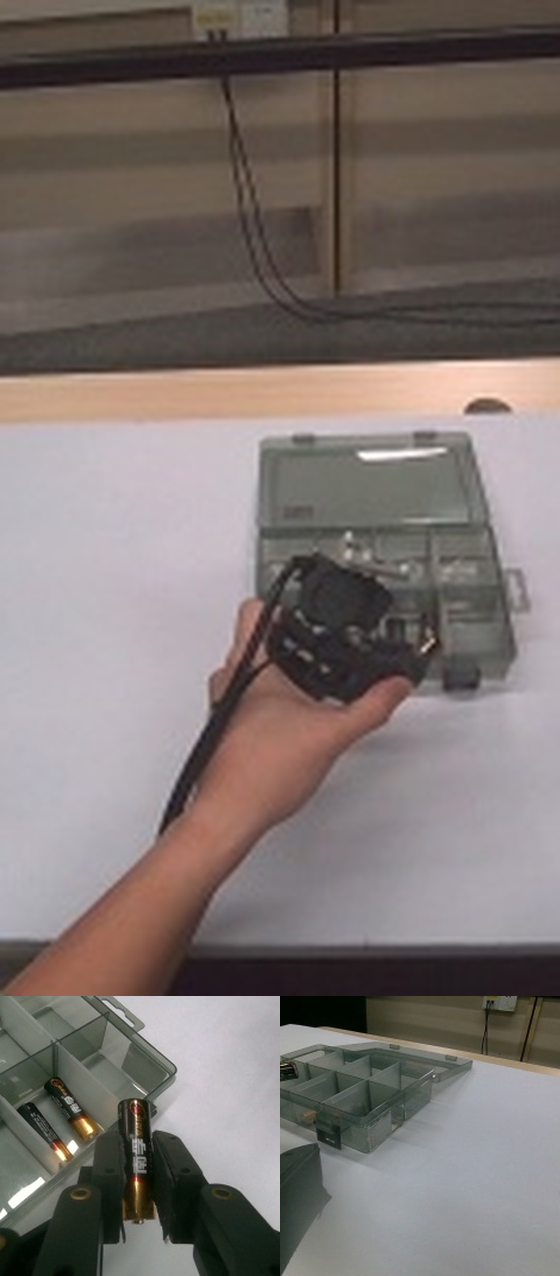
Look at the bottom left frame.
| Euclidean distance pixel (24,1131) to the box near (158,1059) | 100 mm |
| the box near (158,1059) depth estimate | 178 mm |
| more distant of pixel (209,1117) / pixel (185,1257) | pixel (209,1117) |
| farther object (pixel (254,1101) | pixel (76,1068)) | pixel (254,1101) |
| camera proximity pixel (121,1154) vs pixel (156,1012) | pixel (121,1154) |
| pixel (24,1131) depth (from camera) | 136 mm |
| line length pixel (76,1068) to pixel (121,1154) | 95 mm |
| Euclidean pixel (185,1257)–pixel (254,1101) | 150 mm |
